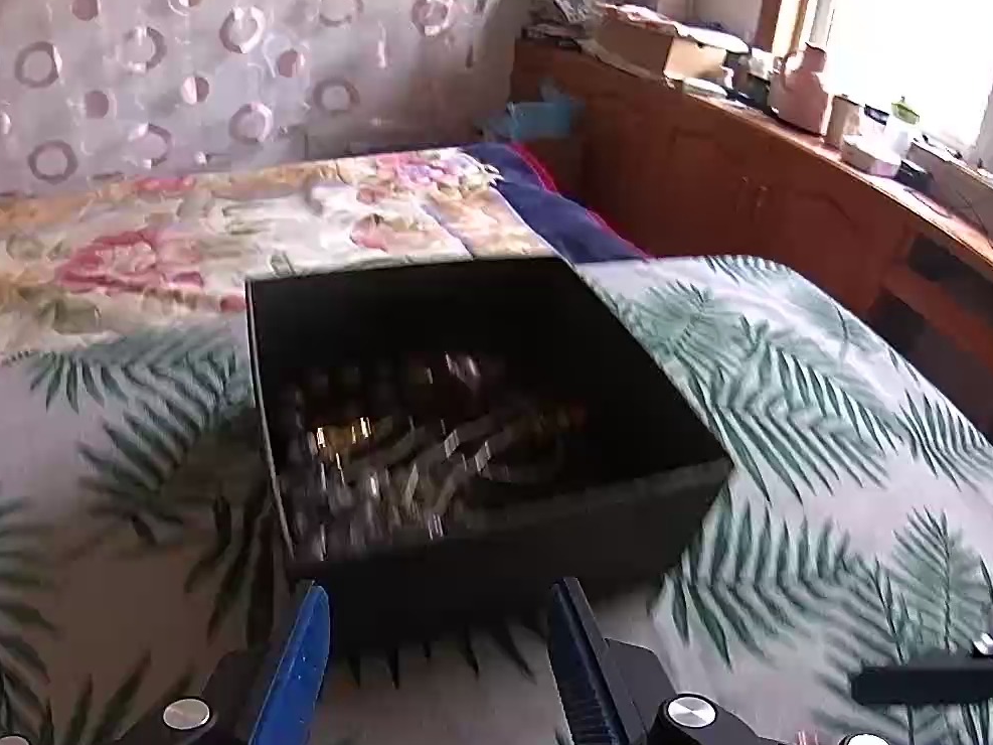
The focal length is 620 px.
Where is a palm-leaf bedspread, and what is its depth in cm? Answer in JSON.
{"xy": [7, 548], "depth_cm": 18.5}
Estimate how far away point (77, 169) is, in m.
1.575
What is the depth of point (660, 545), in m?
0.182
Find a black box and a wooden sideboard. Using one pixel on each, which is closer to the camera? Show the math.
Black box: pixel (611, 535), depth: about 16.5 cm
Wooden sideboard: pixel (683, 175), depth: about 146.6 cm
Comparison: 16.5 < 146.6
Closer: black box
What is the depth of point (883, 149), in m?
1.090
